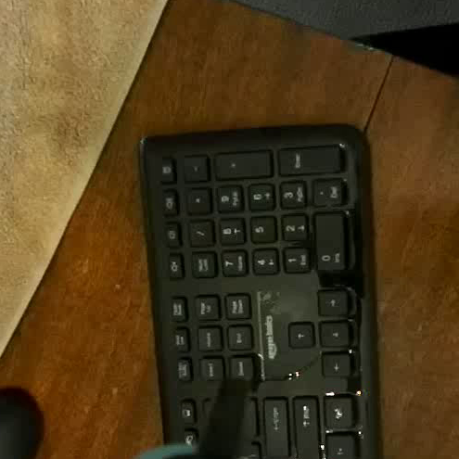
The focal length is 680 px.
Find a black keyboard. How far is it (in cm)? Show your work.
Location: (256, 193)
Edge pixels: (157, 349), (375, 337)
Size in pixels = sqrt((375 - 157)**2 + (349 - 337)**2) = 218 px
Real size ~ 13.6 cm
Distance = focal length * real size / size in pixels = 680 * 13.6 / 218 = 42.4 cm
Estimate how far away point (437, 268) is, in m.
0.401
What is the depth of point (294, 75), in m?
0.401
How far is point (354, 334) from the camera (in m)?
0.406
